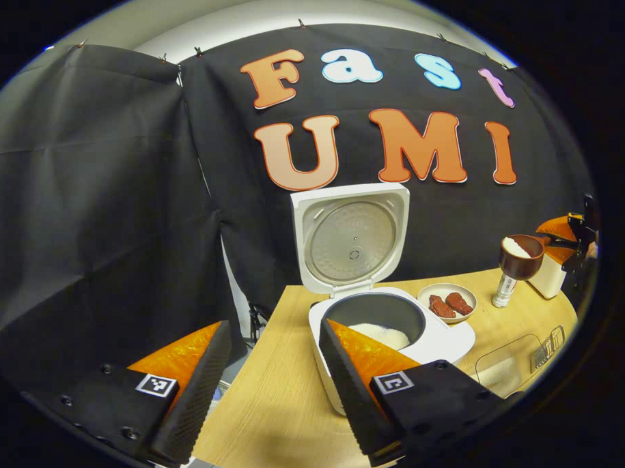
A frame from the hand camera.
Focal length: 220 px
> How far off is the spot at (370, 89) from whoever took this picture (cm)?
About 62.2 cm
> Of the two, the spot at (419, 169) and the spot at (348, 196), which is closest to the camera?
The spot at (348, 196)
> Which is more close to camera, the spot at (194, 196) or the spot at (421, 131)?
The spot at (421, 131)
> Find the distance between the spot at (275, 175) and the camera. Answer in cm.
About 83.5 cm
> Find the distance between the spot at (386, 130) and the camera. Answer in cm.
About 64.9 cm
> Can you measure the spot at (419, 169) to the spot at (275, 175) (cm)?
About 54.8 cm
